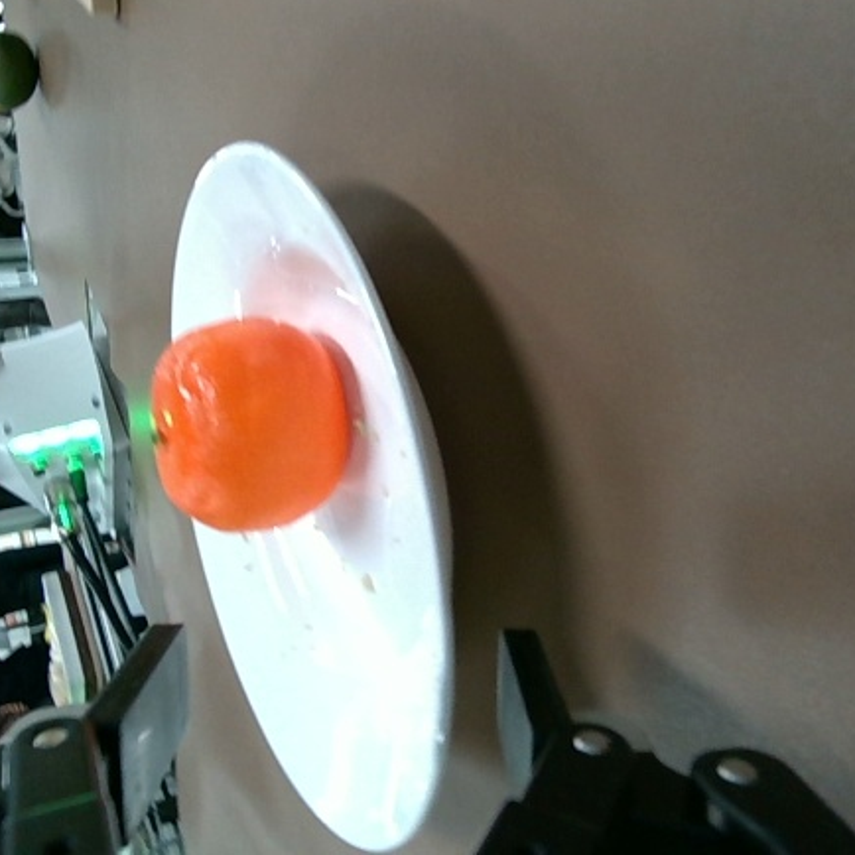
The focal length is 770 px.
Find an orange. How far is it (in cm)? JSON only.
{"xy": [251, 422], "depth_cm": 21.5}
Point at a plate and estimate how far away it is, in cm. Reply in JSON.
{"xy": [335, 641], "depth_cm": 26.1}
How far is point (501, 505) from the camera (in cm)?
19.1
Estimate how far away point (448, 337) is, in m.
0.201
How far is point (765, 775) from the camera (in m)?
0.101
